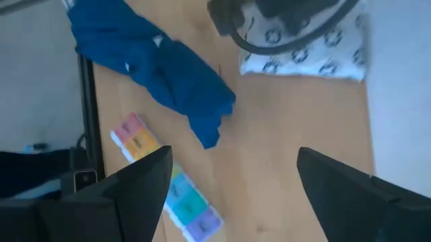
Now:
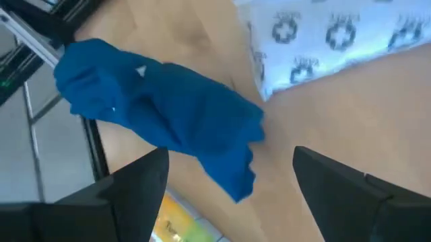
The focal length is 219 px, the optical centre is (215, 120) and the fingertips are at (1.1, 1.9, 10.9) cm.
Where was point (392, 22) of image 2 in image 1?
[326, 59]
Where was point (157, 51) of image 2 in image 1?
[169, 25]
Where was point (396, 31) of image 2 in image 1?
[325, 64]
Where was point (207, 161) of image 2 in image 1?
[192, 120]
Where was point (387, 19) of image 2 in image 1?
[324, 55]
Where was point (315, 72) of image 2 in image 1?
[278, 70]
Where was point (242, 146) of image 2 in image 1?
[217, 116]
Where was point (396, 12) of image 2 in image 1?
[329, 54]
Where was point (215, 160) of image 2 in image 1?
[198, 120]
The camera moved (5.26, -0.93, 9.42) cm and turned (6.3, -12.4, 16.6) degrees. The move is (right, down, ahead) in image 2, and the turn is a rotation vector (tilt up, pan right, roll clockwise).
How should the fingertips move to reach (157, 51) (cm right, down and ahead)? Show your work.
In image 1: (169, 25)
Lens distortion: small
Without the rotation = (169, 25) rotated by (-6.3, 12.4, -16.6) degrees = (197, 64)
Parallax in x = 197 - 157 = 40 px
Pixels from centre = 197 - 215 = -18 px
Depth = (focal length * move right - pixels from centre * move ahead) / parallax = (219 * 5.26 - (-18) * 9.42) / 40 = (1151.94 - (-169.56)) / 40 = 1321.5 / 40 = 33.0 cm
Right of the camera = (x - centre x) * depth / focal length = (157 - 215) * 33.0 / 219 = -8.7 cm
Down from the camera = (y - centre y) * depth / focal length = (51 - 120) * 33.0 / 219 = -10.4 cm
Offset = (right, down, depth) - fingertips = (-8.7, -10.4, 33.0) - (1.1, 1.9, 10.9) = (-9.8, -12.3, 22.1) cm
Between the fingers? no
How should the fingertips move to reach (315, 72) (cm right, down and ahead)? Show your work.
In image 1: (278, 70)
Lens distortion: small
Without the rotation = (278, 70) rotated by (-6.3, 12.4, -16.6) degrees = (316, 68)
Parallax in y = 68 - 72 = -4 px, too small to triangulate
Estimated depth: about 20.5 cm
Right of the camera = (x - centre x) * depth / focal length = (315 - 215) * 20.5 / 219 = 9.4 cm
Down from the camera = (y - centre y) * depth / focal length = (72 - 120) * 20.5 / 219 = -4.5 cm
Offset = (right, down, depth) - fingertips = (9.4, -4.5, 20.5) - (1.1, 1.9, 10.9) = (8.3, -6.4, 9.6) cm
Between the fingers? no
